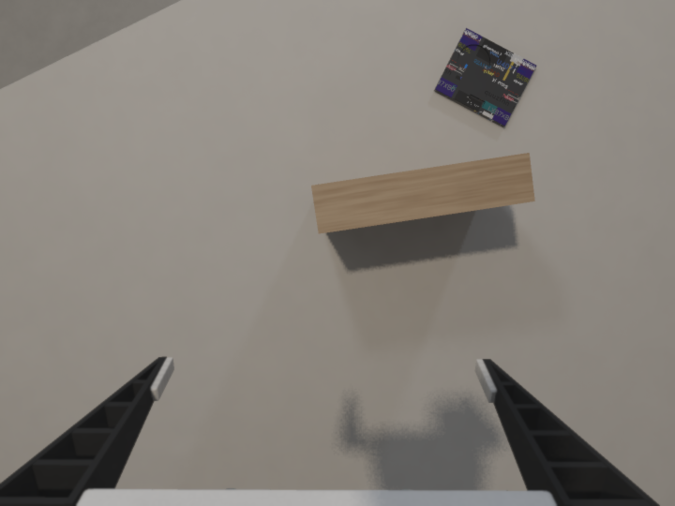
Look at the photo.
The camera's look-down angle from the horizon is 85°.
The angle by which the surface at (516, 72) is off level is 0°.
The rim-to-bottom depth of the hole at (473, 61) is 0.003 m.
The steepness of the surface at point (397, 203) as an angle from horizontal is 0°.
